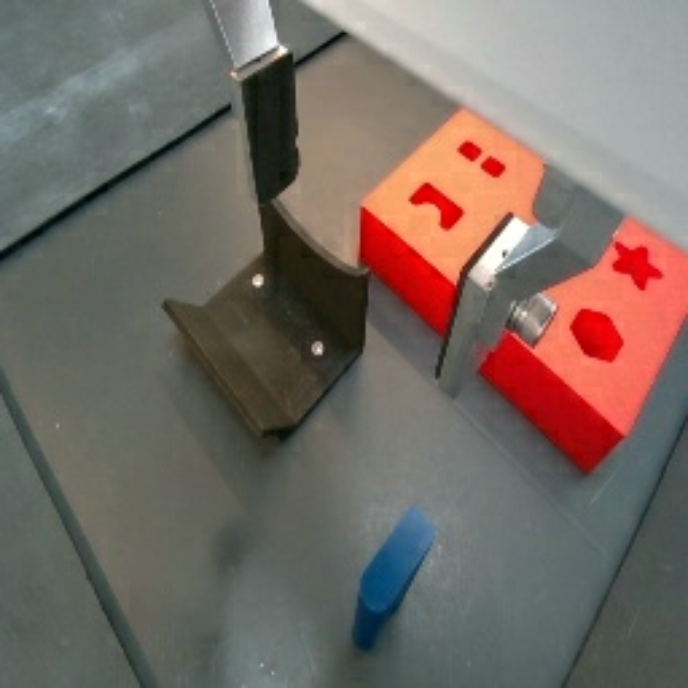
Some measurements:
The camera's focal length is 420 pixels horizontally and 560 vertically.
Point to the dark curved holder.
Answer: [275, 331]
